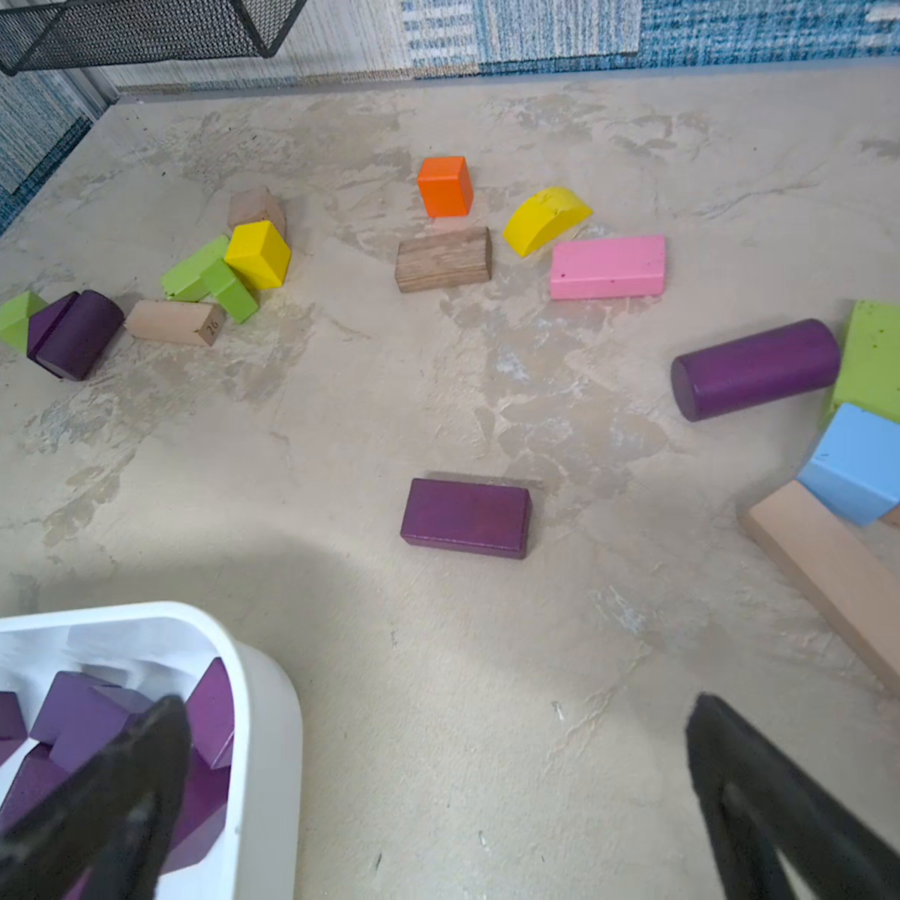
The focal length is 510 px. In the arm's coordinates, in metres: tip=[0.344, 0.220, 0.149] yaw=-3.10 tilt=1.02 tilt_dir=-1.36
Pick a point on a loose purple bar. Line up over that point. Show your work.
Loose purple bar: pixel (464, 518)
Going straight down, the gripper lands at: (527, 754)
Gap right in the picture ≈ -0.020 m
Gap up in the picture ≈ 0.090 m
Picture right, in the arm's axes = (cos(yaw), sin(yaw)) = (cos(-3.10), sin(-3.10)) = (-0.999, -0.042)
Picture up, in the arm's axes = (-sin(yaw), cos(yaw)) = (0.042, -0.999)
Move = gap right · picture right + gap up · picture up = -0.020 · (-0.999, -0.042) + 0.090 · (0.042, -0.999) = (0.024, -0.089) m
New position = tip + move = (0.344, 0.220) + (0.024, -0.089) = (0.368, 0.131) m
Distance to move = √(0.024² + (-0.089)²) = 0.092 m
Lined up before moving (within 0.02 m)? 0.092 ≥ 0.02, so no
